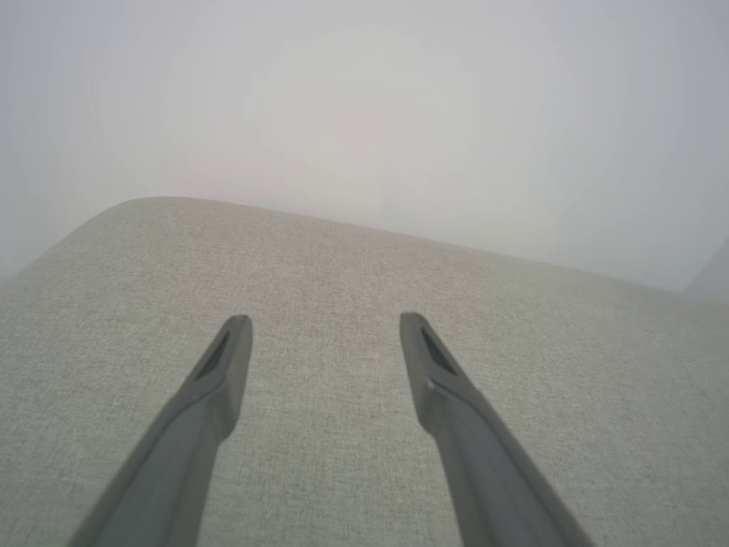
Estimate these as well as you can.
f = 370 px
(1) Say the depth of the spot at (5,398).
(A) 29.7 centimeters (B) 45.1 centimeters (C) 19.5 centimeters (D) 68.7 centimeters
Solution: C
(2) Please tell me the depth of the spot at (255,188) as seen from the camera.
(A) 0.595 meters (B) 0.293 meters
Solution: A
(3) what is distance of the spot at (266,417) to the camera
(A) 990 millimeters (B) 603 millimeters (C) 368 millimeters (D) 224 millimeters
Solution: D
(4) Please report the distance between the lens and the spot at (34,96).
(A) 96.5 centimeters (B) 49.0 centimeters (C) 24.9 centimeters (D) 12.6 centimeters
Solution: B
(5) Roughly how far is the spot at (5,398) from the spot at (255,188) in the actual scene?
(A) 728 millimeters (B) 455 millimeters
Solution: B
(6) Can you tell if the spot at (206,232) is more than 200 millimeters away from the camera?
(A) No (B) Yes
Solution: B
